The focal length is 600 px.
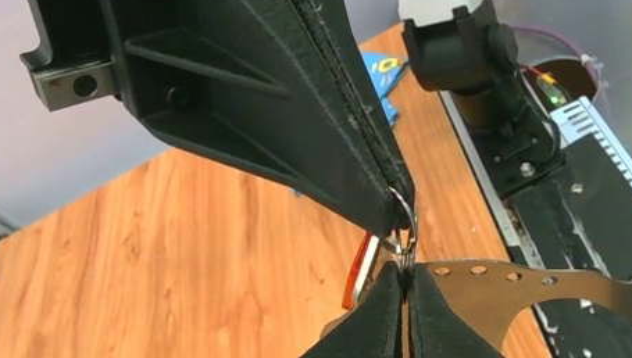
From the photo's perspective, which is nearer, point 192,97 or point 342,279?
point 192,97

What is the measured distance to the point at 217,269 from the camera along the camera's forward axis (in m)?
0.69

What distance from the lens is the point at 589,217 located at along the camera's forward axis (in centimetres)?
47.4

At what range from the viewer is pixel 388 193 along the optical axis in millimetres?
124

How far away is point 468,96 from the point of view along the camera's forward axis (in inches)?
21.36

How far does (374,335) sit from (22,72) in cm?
87.4

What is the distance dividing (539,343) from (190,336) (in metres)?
0.36

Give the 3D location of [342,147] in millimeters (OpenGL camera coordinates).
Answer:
(6, 6, -125)

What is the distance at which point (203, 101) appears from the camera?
6.41 inches

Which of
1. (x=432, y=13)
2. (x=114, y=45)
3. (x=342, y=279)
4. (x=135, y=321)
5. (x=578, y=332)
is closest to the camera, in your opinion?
(x=114, y=45)

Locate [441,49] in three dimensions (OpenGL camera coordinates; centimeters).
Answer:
(10.5, 10.9, -49.6)

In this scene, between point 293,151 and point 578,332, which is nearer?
point 293,151

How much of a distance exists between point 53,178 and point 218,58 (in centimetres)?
92.0

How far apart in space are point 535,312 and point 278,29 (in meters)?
0.40

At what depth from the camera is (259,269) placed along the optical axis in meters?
0.65

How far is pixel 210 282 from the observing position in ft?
2.23

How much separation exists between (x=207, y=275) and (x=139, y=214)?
0.20m

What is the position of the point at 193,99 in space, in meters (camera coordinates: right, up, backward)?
(-0.031, 0.021, -0.164)

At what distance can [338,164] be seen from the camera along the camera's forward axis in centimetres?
12.9

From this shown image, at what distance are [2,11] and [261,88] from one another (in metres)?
0.79

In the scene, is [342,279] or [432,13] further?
[342,279]

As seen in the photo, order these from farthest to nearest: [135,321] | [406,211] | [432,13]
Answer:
[135,321] → [432,13] → [406,211]

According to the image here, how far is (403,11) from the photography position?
0.50m
